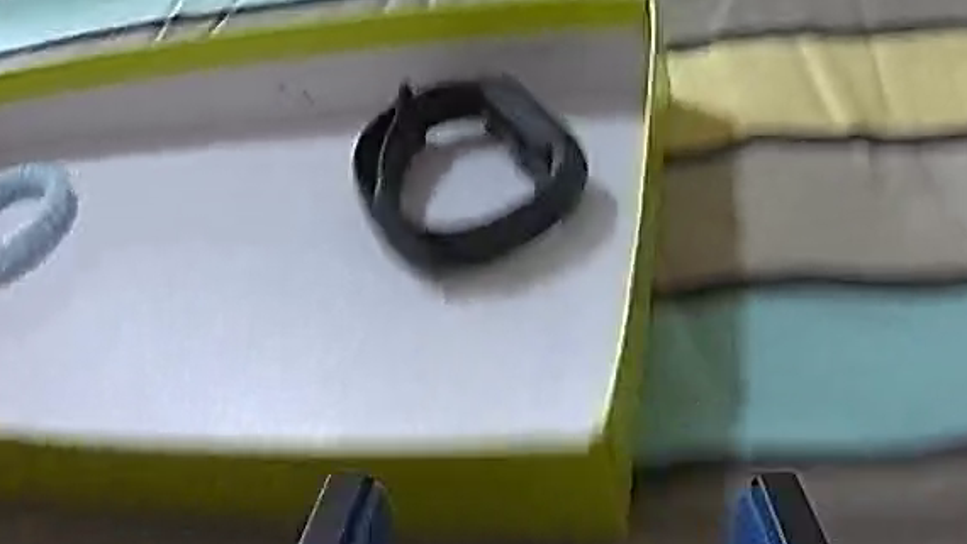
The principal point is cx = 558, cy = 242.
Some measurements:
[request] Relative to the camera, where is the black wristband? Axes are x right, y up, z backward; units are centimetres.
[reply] -0.4, 2.6, -26.8
